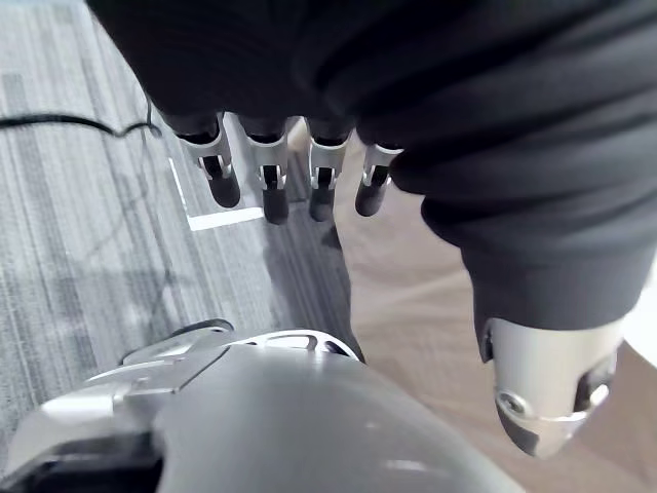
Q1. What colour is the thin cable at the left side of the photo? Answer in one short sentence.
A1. The cable is black.

Q2. Depth check: is the grey carpet @ 92,225 in front of the point at 275,393 from the camera's point of view?
A2. No.

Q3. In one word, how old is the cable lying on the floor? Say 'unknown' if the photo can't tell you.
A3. Unknown

Q4. distance between the grey carpet @ 92,225 and the point at 275,393? Tell me briefly.
A4. Close to 590 millimeters.

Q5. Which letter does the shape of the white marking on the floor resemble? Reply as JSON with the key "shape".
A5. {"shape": "L"}

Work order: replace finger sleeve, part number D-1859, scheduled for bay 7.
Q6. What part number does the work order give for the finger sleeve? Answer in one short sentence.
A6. The part number is D-1859.

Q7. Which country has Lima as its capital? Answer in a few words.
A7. Peru, in South America

Q8. Distance of the point at 77,354 from the lens? Tell me briefly.
A8. The camera is 489 millimeters from the point at 77,354.

